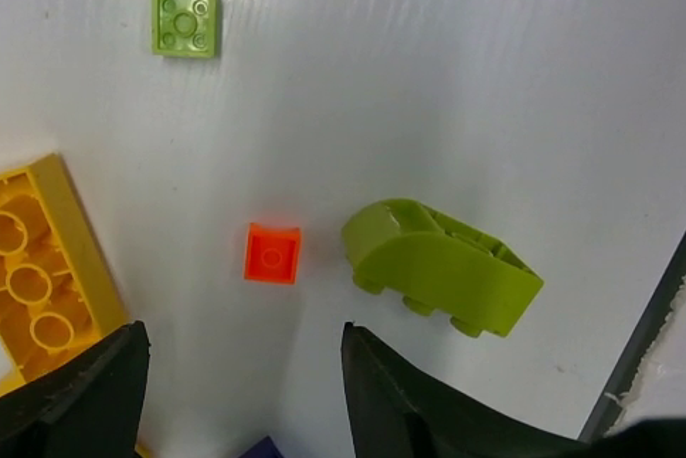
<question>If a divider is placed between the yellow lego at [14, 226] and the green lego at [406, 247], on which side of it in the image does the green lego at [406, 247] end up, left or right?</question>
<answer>right</answer>
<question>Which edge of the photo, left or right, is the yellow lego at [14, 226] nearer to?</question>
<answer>left</answer>
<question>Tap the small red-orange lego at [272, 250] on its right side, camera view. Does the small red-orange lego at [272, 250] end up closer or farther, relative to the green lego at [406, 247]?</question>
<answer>farther</answer>
